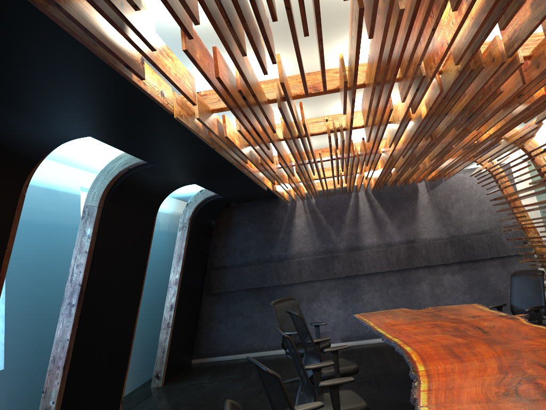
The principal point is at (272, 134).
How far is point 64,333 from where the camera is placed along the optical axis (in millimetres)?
5018

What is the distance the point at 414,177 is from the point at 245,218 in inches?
142

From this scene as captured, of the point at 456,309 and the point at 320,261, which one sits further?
the point at 320,261

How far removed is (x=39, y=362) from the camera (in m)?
5.67

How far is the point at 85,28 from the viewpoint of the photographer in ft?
6.81

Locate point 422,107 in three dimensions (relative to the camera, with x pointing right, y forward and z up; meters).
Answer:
(1.39, 4.35, 0.26)

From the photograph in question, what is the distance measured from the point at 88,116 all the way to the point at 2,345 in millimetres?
3338

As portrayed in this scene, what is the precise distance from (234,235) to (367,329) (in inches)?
128

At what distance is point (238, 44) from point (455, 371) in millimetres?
2999

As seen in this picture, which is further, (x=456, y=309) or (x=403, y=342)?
(x=456, y=309)

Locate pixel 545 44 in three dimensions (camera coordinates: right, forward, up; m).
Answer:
(2.00, 3.44, 0.66)

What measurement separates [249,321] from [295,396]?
10.8 feet

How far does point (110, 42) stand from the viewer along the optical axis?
2306mm

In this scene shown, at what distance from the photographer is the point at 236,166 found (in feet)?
17.9

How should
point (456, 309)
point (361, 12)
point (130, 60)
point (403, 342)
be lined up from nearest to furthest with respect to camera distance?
point (361, 12) < point (130, 60) < point (403, 342) < point (456, 309)

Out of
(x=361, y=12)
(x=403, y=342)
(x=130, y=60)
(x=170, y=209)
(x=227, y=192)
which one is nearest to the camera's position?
(x=361, y=12)

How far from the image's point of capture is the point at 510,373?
3.36 metres

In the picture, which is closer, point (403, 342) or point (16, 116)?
point (16, 116)

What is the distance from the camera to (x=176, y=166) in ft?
18.3

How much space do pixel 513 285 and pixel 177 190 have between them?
676 cm

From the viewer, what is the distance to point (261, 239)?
9863 millimetres

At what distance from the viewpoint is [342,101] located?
3795mm

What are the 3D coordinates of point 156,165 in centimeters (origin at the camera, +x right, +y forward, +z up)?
(-134, 539, -35)
